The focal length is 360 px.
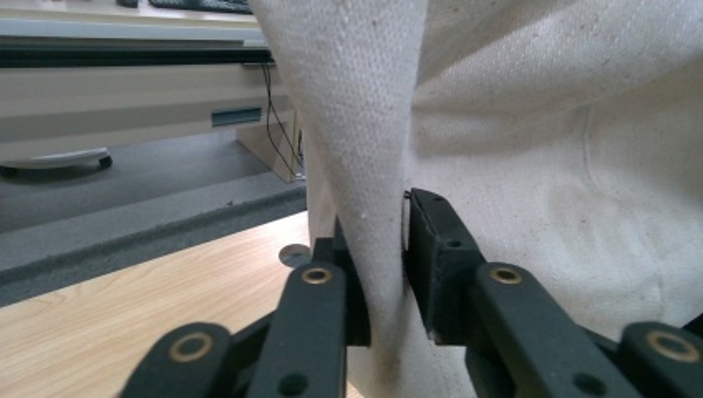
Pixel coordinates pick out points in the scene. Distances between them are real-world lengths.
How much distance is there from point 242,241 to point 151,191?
1336 mm

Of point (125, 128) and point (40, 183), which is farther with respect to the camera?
point (40, 183)

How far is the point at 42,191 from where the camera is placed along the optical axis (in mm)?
1503

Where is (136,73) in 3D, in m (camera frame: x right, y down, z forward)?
(-0.716, -0.418, 1.189)

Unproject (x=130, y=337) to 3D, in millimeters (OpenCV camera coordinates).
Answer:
(-222, 139, 358)

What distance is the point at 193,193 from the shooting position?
5.359 feet

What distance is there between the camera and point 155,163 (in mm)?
1809

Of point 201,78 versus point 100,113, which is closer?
point 100,113

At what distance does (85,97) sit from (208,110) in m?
0.389

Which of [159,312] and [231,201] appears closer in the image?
[159,312]

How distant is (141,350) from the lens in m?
0.348

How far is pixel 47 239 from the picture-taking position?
127.3cm

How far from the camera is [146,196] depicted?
1570mm

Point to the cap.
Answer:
[539, 125]

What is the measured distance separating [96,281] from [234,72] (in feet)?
3.733

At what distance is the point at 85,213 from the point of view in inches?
55.83

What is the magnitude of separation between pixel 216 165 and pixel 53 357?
1640 mm

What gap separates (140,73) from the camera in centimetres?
119.3
